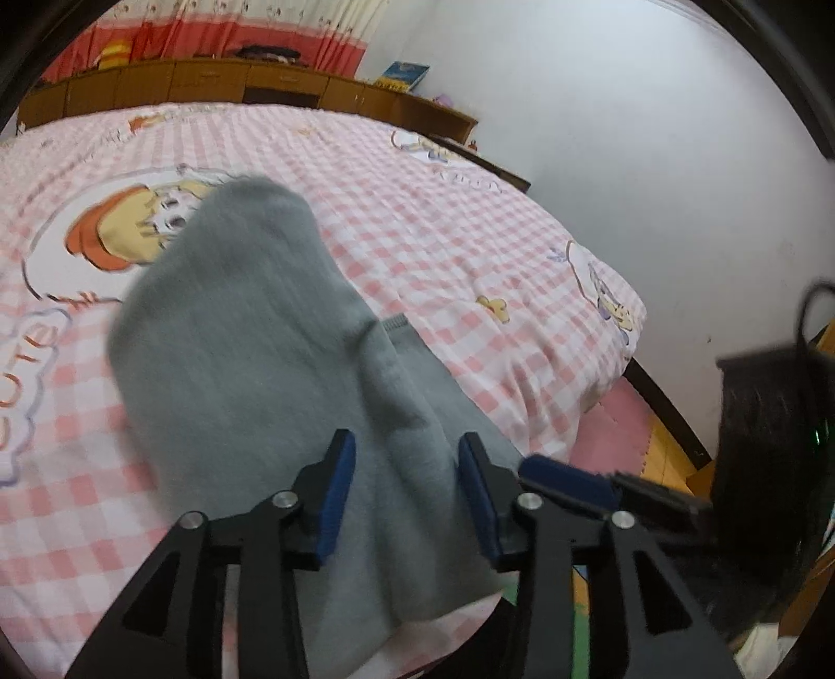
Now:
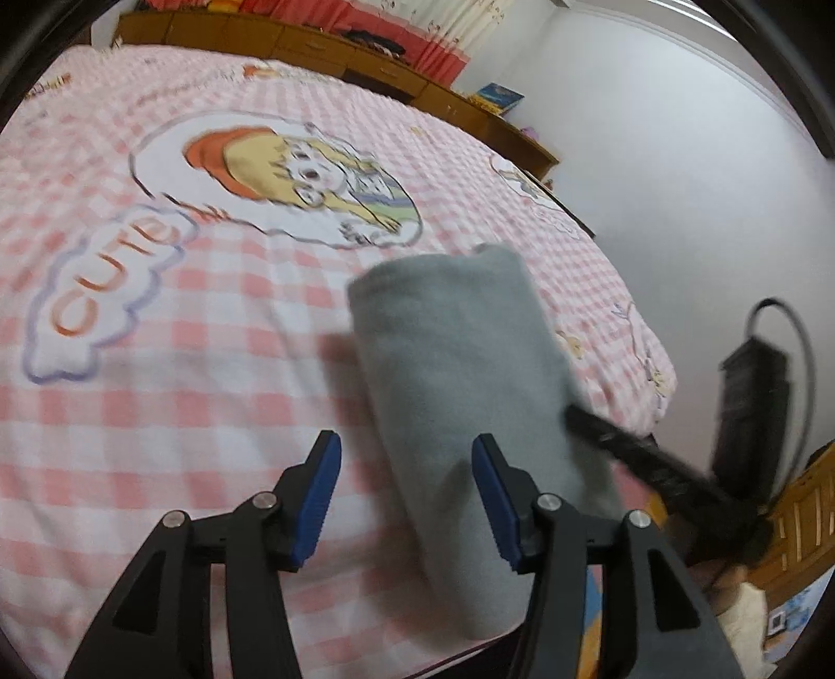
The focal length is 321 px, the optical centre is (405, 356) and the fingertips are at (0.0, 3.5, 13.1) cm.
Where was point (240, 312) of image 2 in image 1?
[101, 394]
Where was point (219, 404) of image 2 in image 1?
[101, 481]
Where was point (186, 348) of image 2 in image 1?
[67, 440]
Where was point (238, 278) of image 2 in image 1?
[98, 362]
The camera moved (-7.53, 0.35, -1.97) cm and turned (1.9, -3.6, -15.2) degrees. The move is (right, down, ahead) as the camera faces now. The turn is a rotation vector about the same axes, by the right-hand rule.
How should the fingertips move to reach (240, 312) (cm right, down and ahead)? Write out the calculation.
Match in image 1: (101, 394)
Lens distortion: too large to triangulate
Depth by eye ≈ 14.1 cm
Right of the camera ≈ -8.0 cm
Down from the camera ≈ -2.2 cm
From the fingertips = (right, down, depth) - fingertips = (-8.0, -2.2, 14.1) - (0.0, 3.5, 13.1) = (-8.0, -5.7, 1.0) cm
Between the fingers? no
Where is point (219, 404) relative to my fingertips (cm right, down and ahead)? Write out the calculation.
Match in image 1: (101, 481)
Lens distortion: too large to triangulate
Depth by eye ≈ 11.8 cm
Right of the camera ≈ -7.8 cm
Down from the camera ≈ 2.0 cm
From the fingertips = (right, down, depth) - fingertips = (-7.8, 2.0, 11.8) - (0.0, 3.5, 13.1) = (-7.8, -1.5, -1.3) cm
Between the fingers? no
